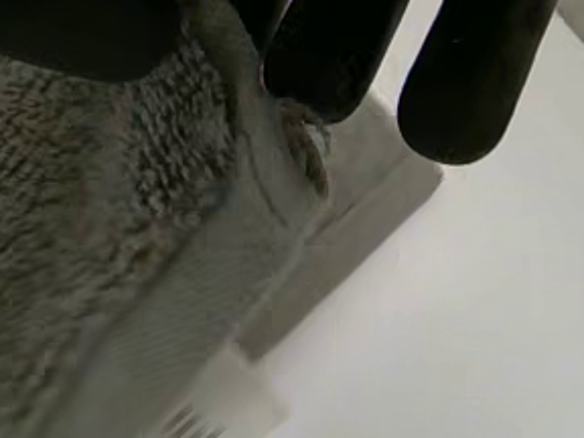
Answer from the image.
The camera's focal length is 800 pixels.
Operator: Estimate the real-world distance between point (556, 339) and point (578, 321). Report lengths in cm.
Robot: 2.5cm
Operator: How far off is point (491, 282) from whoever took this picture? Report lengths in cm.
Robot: 48.4cm
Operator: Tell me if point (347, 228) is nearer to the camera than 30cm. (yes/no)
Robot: No
